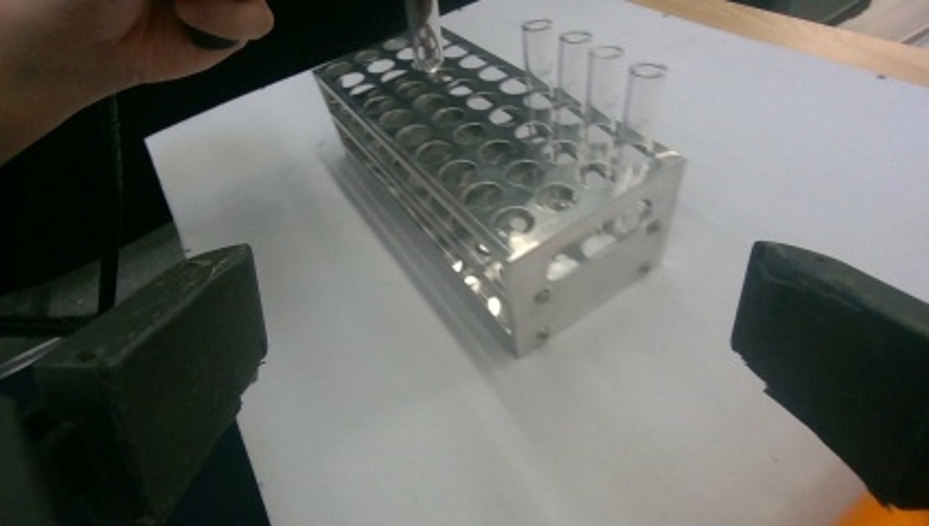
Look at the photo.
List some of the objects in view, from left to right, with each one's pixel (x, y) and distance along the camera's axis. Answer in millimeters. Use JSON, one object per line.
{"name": "metal test tube rack", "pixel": [511, 209], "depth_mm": 211}
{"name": "glass test tube", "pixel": [537, 36], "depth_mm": 240}
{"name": "glass test tube", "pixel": [572, 44], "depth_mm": 225}
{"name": "glass test tube", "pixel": [605, 69], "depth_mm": 213}
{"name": "glass test tube", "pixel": [645, 82], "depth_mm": 196}

